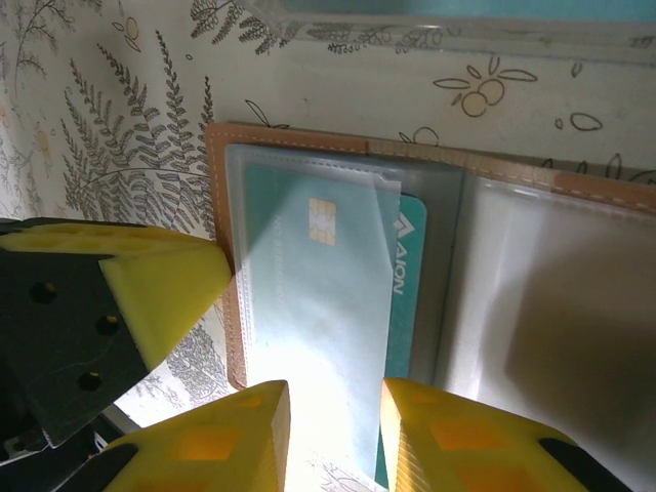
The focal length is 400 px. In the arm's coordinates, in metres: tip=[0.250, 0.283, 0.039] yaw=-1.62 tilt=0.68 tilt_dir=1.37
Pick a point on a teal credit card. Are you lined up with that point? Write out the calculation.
Teal credit card: pixel (328, 277)
Going straight down, the gripper lands at: (366, 370)
Gap right in the picture ≈ -0.011 m
Gap up in the picture ≈ 0.023 m
Picture right, in the arm's axes = (cos(yaw), sin(yaw)) = (cos(-1.62), sin(-1.62)) = (-0.049, -0.999)
Picture up, in the arm's axes = (-sin(yaw), cos(yaw)) = (0.999, -0.049)
Move = gap right * picture right + gap up * picture up = -0.011 * (-0.049, -0.999) + 0.023 * (0.999, -0.049) = (0.024, 0.010) m
New position = tip + move = (0.250, 0.283) + (0.024, 0.010) = (0.274, 0.293) m
Distance to move = sqrt(0.024^2 + 0.010^2) = 0.026 m
Lined up (within 0.02 m)? 0.026 >= 0.02, so no
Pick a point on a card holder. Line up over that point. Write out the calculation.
Card holder: pixel (482, 277)
Going straight down, the gripper lands at: (366, 370)
Gap right in the picture ≈ 0.025 m
Gap up in the picture ≈ 0.030 m
Picture right, in the arm's axes = (cos(yaw), sin(yaw)) = (cos(-1.62), sin(-1.62)) = (-0.049, -0.999)
Picture up, in the arm's axes = (-sin(yaw), cos(yaw)) = (0.999, -0.049)
Move = gap right * picture right + gap up * picture up = 0.025 * (-0.049, -0.999) + 0.030 * (0.999, -0.049) = (0.029, -0.026) m
New position = tip + move = (0.250, 0.283) + (0.029, -0.026) = (0.279, 0.257) m
Distance to move = sqrt(0.029^2 + (-0.026)^2) = 0.039 m
Already lined up (within 0.02 m)? 0.039 >= 0.02, so no
